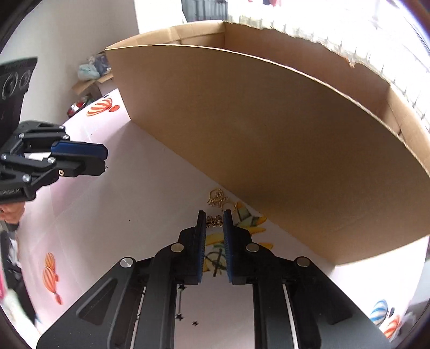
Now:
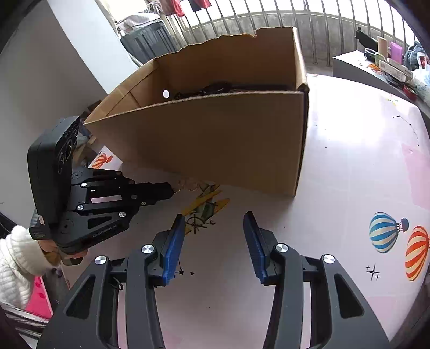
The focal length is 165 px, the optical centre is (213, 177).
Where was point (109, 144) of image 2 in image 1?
[124, 88]
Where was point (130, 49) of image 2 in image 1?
[185, 8]
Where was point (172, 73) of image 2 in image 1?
[235, 47]
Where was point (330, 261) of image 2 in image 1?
on the gripper
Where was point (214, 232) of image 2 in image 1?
hidden
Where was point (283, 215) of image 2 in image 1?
hidden
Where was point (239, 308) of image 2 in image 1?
out of view
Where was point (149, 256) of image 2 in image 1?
on the gripper
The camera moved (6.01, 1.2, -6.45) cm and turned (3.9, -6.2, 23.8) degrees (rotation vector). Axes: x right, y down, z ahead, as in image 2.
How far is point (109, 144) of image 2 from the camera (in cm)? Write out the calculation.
Match in image 1: (124, 88)
Lens distortion: too large to triangulate
Depth by eye ≈ 21.4 cm
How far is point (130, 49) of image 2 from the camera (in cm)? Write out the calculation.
Match in image 1: (185, 8)
Lens distortion: too large to triangulate
Depth by eye ≈ 80.2 cm
